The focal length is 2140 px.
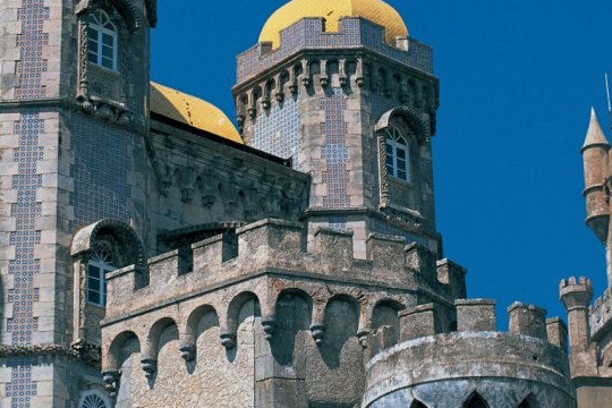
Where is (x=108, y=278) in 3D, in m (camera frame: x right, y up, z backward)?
(-3.55, -1.33, -38.47)

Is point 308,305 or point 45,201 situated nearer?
point 308,305

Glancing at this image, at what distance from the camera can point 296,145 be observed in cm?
5315

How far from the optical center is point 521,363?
111 feet

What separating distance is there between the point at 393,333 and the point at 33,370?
1125 centimetres

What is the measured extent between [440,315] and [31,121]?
1334cm

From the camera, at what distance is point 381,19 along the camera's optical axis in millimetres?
55033

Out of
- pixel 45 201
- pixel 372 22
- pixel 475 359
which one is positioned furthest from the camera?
pixel 372 22

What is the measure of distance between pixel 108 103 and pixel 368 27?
8.90 m

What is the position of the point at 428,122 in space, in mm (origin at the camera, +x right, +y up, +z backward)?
(3124, 2059, -54242)

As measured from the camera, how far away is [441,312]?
122ft

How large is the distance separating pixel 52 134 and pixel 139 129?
2.44m

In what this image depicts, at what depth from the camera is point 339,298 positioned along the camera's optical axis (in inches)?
1413

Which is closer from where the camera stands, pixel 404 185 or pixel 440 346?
pixel 440 346

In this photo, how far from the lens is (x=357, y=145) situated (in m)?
52.5

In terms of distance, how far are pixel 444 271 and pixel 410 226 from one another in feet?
46.5

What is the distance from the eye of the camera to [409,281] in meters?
36.5

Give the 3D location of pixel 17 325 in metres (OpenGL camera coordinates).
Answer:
(-6.02, -2.54, -44.75)

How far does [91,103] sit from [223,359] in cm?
1304

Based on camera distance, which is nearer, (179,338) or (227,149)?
(179,338)

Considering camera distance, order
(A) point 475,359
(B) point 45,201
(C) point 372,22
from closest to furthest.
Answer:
(A) point 475,359, (B) point 45,201, (C) point 372,22

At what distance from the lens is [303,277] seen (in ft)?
117

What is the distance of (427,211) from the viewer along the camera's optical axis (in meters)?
53.1
